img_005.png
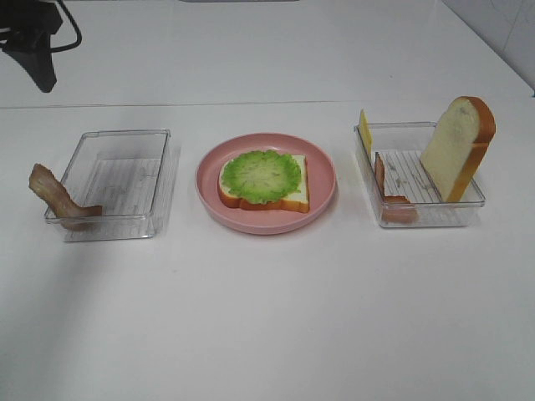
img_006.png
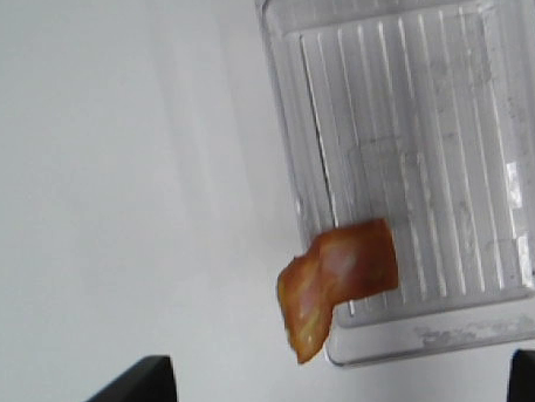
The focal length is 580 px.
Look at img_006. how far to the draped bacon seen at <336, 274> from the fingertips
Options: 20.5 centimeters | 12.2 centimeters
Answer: 20.5 centimeters
